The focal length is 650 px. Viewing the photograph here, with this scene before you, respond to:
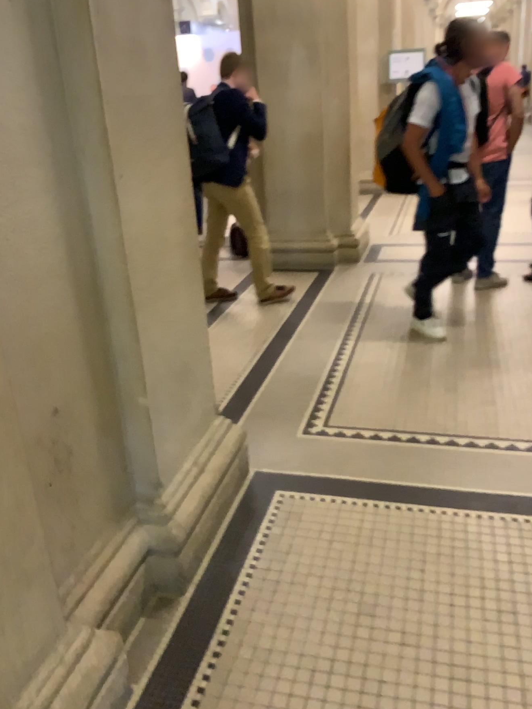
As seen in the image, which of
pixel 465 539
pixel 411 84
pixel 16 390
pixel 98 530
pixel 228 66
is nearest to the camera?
pixel 16 390

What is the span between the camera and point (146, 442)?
2.01 meters

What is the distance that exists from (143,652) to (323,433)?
1.35m

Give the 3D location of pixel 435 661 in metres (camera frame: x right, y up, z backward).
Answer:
(0.46, -0.82, -1.77)

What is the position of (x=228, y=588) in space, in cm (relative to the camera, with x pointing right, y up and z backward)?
(-12, -74, -208)

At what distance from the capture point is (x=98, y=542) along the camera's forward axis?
1.87m

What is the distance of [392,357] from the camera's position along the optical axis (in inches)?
146

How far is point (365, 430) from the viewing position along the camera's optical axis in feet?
9.68

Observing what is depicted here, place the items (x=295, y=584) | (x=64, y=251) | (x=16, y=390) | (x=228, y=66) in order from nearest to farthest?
(x=16, y=390) → (x=64, y=251) → (x=295, y=584) → (x=228, y=66)

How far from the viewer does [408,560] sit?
2136 mm

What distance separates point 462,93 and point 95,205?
2.64 metres

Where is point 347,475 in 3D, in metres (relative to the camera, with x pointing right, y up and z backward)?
(0.33, -0.49, -2.63)

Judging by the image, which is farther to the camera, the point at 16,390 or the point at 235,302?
the point at 235,302

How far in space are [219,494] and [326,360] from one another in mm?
1511

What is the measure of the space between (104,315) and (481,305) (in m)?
3.20

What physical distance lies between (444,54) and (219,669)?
3.23 m

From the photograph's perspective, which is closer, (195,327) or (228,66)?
(195,327)

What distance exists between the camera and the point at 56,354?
164 centimetres

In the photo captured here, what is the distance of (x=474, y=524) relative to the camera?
2.29 metres

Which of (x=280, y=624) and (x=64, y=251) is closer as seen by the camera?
(x=64, y=251)

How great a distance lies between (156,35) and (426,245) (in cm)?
233

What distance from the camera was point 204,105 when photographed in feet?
13.9

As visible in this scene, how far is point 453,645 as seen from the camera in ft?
5.94
